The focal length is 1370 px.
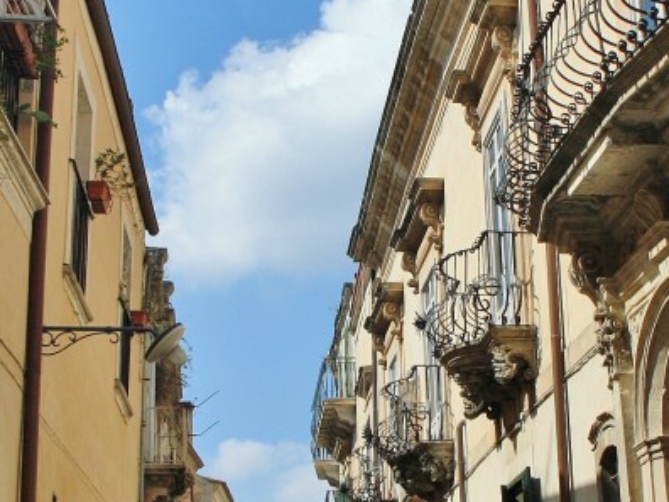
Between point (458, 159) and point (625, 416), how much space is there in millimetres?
7303

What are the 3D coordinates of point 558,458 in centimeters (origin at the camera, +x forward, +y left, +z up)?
(1193, -198, -184)

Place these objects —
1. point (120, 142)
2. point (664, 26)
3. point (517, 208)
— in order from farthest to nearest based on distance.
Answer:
point (120, 142)
point (517, 208)
point (664, 26)

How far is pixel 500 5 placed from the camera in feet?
45.4

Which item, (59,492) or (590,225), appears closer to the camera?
(590,225)

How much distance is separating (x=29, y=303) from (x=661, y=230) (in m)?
5.11

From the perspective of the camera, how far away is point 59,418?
501 inches

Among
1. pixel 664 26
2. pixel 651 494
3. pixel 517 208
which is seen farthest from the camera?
pixel 517 208

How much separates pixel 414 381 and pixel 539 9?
8500 mm

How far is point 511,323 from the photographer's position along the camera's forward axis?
44.9 ft

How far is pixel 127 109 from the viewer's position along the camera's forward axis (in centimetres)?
1773

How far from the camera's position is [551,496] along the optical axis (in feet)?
40.5

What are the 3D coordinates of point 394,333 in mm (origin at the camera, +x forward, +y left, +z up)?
(23356, -1036, -1425)

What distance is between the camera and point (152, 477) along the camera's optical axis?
75.1 feet

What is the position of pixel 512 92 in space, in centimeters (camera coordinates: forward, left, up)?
(1356, -177, 157)

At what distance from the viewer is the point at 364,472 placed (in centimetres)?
2593

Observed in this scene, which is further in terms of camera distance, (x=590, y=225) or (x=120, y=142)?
(x=120, y=142)

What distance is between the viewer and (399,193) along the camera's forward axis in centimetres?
2197

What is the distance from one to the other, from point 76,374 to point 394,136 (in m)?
8.03

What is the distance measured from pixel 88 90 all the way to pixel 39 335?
4.44 m

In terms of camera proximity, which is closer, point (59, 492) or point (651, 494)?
point (651, 494)

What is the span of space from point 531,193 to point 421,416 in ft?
30.4

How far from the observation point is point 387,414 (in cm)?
2429
